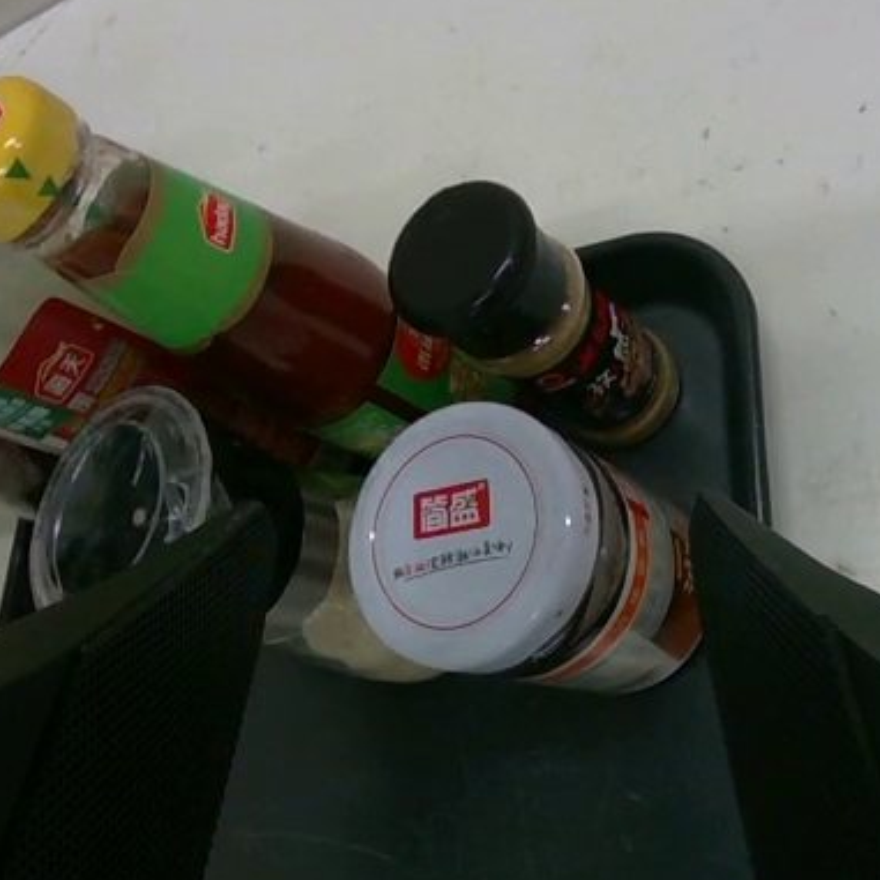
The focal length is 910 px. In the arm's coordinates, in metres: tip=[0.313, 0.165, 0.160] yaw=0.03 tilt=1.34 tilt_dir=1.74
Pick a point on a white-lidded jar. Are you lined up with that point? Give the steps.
White-lidded jar: pixel (509, 553)
Where the gripper would land if lowered straight down: (751, 641)
Offset right in the picture ≈ -0.021 m
Offset up in the picture ≈ 0.007 m
Picture right, in the arm's axes = (cos(yaw), sin(yaw)) = (cos(0.03), sin(0.03)) = (1.000, 0.030)
Picture up, in the arm's axes = (-sin(yaw), cos(yaw)) = (-0.030, 1.000)
Move = offset right · picture right + offset up · picture up = -0.021 · (1.000, 0.030) + 0.007 · (-0.030, 1.000) = (-0.021, 0.006) m
Target = tip + move = (0.313, 0.165) + (-0.021, 0.006) = (0.292, 0.171) m
Length of the move = √((-0.021)² + 0.006²) = 0.022 m
Lined up (within 0.02 m)? 0.022 ≥ 0.02, so no
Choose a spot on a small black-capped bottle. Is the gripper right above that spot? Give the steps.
Small black-capped bottle: pixel (483, 280)
Where the gripper would land if lowered straight down: (751, 641)
Offset right in the picture ≈ -0.020 m
Offset up in the picture ≈ 0.069 m
Picture right, in the arm's axes = (cos(yaw), sin(yaw)) = (cos(0.03), sin(0.03)) = (1.000, 0.030)
Picture up, in the arm's axes = (-sin(yaw), cos(yaw)) = (-0.030, 1.000)
Move = offset right · picture right + offset up · picture up = -0.020 · (1.000, 0.030) + 0.069 · (-0.030, 1.000) = (-0.022, 0.068) m
Target = tip + move = (0.313, 0.165) + (-0.022, 0.068) = (0.291, 0.233) m
Length of the move = √((-0.022)² + 0.068²) = 0.071 m
Lined up (within 0.02 m)? 0.071 ≥ 0.02, so no
